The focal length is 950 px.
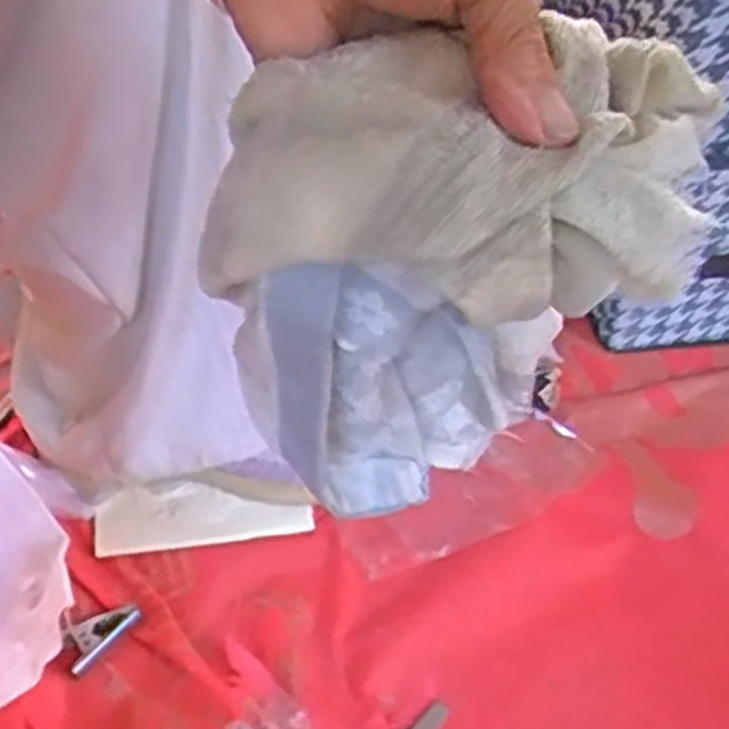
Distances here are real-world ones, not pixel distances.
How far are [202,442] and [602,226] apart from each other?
0.408 metres

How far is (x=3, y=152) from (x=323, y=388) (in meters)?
0.201

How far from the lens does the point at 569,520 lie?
2.027 ft

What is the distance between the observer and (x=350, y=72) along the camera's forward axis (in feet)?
0.795

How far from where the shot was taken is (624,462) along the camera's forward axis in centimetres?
66.3

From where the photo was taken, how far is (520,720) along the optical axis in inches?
21.14

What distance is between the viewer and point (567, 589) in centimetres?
59.2

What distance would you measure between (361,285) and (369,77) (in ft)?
0.172

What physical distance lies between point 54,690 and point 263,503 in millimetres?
173

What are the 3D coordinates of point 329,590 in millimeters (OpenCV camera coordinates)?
(-23, 140, 588)

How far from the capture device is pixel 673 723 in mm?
531

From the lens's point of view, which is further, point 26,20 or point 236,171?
point 26,20

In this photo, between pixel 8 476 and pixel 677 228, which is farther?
pixel 8 476

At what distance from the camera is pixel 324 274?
0.822 feet

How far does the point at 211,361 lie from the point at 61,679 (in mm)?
203

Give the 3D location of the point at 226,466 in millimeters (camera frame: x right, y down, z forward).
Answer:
(-91, 67, 622)

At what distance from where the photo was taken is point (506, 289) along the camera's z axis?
235 mm

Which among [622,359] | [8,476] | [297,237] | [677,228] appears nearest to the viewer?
[677,228]

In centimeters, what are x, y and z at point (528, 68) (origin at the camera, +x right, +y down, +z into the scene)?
(3.8, -6.9, 22.3)

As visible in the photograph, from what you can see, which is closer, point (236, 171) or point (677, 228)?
point (677, 228)

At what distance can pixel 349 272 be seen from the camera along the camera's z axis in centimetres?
25.0

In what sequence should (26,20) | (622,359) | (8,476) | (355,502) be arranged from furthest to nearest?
1. (622,359)
2. (8,476)
3. (26,20)
4. (355,502)

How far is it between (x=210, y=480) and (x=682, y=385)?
0.356 m
